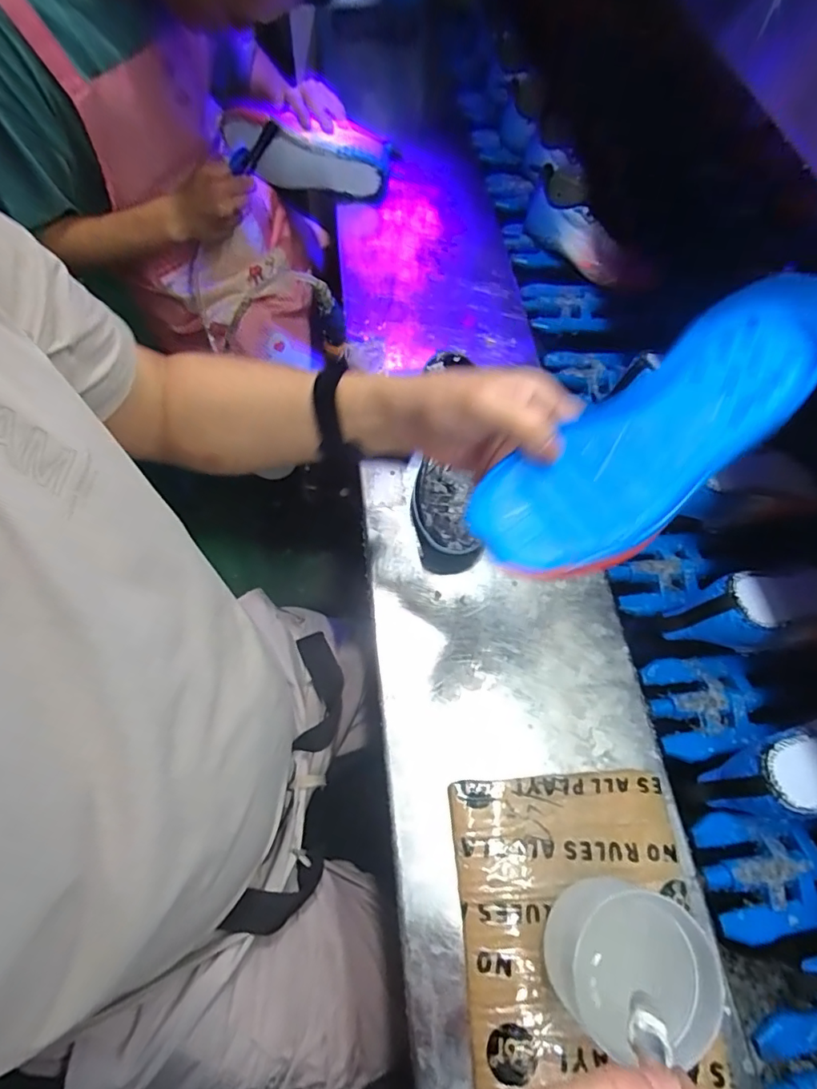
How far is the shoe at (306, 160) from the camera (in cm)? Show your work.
Opposite edges: (223, 138), (390, 167)
Physical size across the line of sight ≈ 24.1 cm
Size in the image = sqrt((390 - 223)^2 + (167 - 138)^2) = 169 px
Focal length ≈ 530 px
Depth = focal length * physical size / size in the image = 530 * 24.1 / 169 = 75.6 cm
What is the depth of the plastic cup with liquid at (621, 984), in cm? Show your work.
Opposite edges: (628, 883), (628, 1065)
Physical size across the line of sight ≈ 12.2 cm
Size in the image = 1065 - 883 = 182 px
Depth = focal length * physical size / size in the image = 530 * 12.2 / 182 = 35.5 cm
